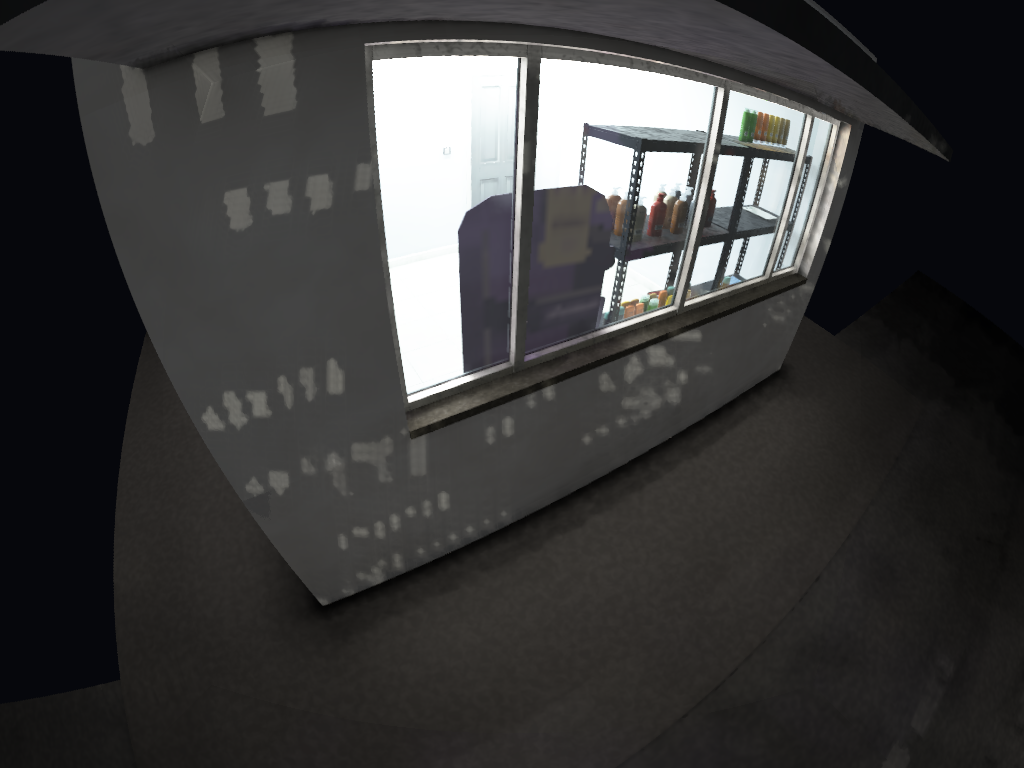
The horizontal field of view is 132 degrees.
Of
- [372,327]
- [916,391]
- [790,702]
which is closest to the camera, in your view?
[372,327]

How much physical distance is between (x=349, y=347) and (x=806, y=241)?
9.991ft

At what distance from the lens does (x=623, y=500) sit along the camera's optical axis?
245.4cm

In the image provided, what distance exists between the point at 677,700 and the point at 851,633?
1.147 meters

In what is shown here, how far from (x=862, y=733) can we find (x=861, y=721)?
70 millimetres

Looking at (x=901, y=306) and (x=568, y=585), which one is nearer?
(x=568, y=585)

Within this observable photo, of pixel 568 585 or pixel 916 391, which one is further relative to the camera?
pixel 916 391

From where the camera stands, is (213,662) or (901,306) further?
(901,306)

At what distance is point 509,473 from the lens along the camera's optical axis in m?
2.006

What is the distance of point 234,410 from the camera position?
3.552 feet

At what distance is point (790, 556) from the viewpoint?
2111 mm

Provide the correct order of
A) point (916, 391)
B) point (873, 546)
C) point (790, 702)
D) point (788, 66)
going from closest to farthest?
1. point (788, 66)
2. point (790, 702)
3. point (873, 546)
4. point (916, 391)

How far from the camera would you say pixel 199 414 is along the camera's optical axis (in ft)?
3.352

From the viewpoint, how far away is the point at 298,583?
1957mm

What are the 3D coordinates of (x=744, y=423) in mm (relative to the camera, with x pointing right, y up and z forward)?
(1704, -289, 2948)

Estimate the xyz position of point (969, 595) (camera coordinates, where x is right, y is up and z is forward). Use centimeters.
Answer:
(319.8, -147.9, 165.0)

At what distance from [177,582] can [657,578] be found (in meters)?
2.643

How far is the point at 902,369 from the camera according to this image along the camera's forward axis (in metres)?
3.607

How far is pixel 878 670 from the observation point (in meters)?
1.482

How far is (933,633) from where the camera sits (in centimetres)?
154.2

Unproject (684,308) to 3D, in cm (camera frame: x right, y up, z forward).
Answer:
(89.0, 39.0, 215.7)

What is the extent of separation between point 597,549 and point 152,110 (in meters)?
2.475

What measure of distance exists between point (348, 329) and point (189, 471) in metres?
2.266
